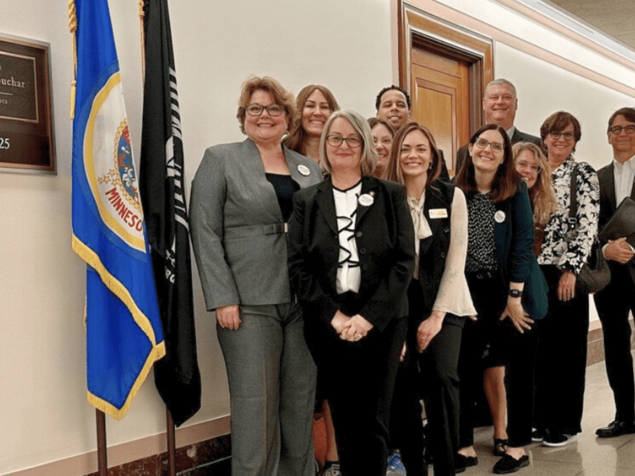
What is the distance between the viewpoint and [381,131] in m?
3.05

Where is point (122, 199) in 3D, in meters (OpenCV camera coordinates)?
(-0.65, -0.13, 2.38)

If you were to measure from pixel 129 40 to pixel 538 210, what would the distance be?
6.53ft

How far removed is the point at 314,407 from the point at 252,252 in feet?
2.28

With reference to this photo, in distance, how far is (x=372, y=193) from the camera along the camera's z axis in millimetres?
2473

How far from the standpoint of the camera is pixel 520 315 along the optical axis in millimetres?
3181

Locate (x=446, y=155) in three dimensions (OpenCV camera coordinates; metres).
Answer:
(0.85, -0.54, 4.76)

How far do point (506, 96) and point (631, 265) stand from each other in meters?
1.07

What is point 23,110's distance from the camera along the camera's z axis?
2336 millimetres

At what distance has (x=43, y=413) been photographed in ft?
7.94

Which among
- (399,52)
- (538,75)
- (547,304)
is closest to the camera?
(547,304)

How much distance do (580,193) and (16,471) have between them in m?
2.70

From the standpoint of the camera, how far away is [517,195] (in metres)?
3.11

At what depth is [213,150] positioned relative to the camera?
8.65ft

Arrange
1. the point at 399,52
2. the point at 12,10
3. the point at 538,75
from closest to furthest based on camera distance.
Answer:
the point at 12,10 < the point at 399,52 < the point at 538,75

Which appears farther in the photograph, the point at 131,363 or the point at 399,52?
the point at 399,52

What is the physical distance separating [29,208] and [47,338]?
45 centimetres

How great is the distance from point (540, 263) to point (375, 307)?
1.45 meters

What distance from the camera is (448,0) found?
458cm

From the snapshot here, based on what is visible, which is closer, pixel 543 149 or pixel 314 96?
pixel 314 96

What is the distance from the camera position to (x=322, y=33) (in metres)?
3.73

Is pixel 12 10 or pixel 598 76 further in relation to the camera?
pixel 598 76

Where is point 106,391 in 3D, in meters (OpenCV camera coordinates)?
(-0.71, 0.51, 2.39)
